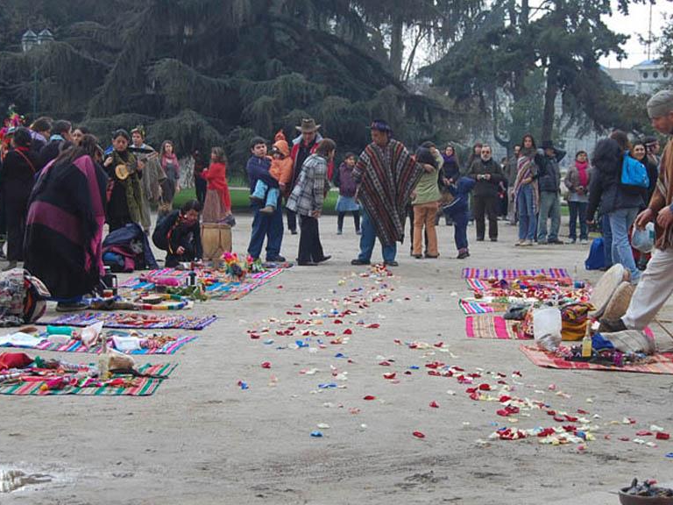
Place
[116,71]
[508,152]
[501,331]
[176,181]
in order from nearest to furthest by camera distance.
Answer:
[501,331], [176,181], [116,71], [508,152]

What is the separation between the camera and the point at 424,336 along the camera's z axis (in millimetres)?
9531

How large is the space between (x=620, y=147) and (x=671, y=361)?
606cm

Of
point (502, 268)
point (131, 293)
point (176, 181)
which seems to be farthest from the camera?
point (176, 181)

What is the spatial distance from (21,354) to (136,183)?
7806 millimetres

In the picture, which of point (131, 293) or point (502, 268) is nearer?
point (131, 293)

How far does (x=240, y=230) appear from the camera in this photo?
25.0 metres

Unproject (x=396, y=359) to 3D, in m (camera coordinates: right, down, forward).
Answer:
(0.45, 0.79, 8.33)

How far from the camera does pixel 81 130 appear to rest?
14409 millimetres

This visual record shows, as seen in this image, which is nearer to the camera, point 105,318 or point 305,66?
point 105,318

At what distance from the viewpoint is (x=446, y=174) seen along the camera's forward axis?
796 inches

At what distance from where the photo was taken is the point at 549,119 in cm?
4417

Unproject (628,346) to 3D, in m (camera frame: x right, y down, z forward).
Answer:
(2.19, 0.70, 8.35)

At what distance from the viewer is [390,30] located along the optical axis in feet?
161

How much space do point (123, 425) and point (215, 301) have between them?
5807mm

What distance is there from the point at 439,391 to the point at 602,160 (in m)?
7.41

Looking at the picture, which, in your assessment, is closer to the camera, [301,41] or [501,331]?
[501,331]

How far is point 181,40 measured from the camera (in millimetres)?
37018

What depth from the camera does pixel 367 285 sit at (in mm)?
13565

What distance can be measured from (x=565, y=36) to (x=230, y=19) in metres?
13.5

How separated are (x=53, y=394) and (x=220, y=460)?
5.97 feet

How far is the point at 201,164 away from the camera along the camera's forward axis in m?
26.4

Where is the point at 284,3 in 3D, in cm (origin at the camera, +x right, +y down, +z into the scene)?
(-175, -834, 3778)
